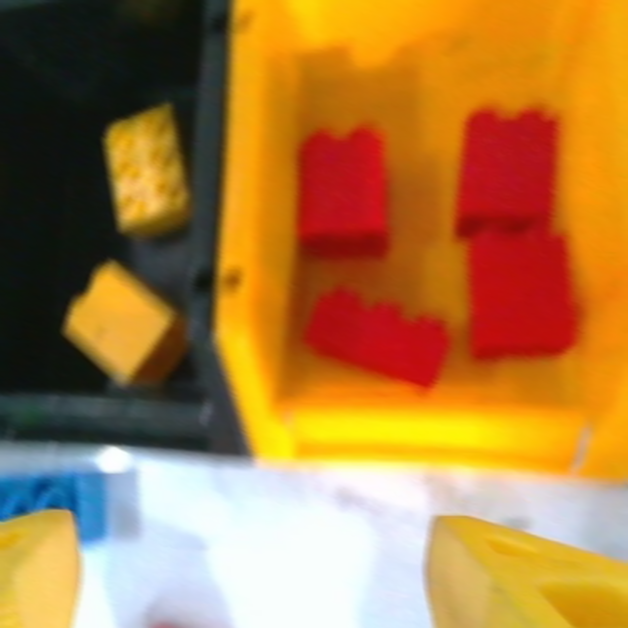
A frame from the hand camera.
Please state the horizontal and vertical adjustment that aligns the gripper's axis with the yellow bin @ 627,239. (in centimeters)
9.9 centimetres right / 2.0 centimetres up
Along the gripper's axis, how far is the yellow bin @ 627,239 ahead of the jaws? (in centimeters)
8.7 centimetres
